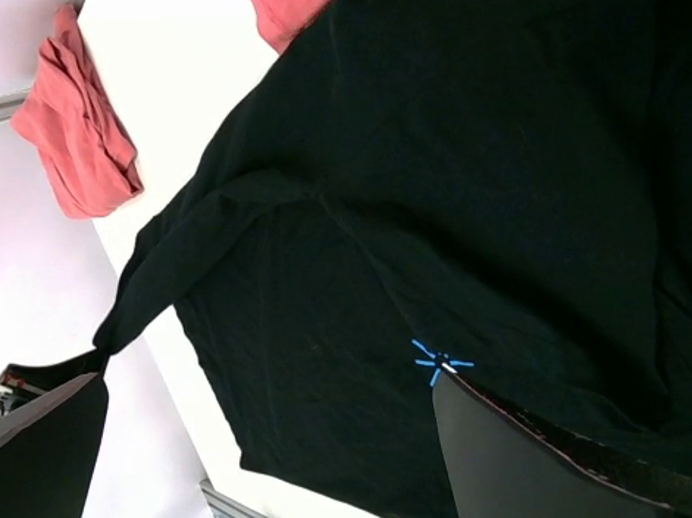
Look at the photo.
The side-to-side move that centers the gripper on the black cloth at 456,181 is 104 millimeters right.
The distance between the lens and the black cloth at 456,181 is 320 millimeters.
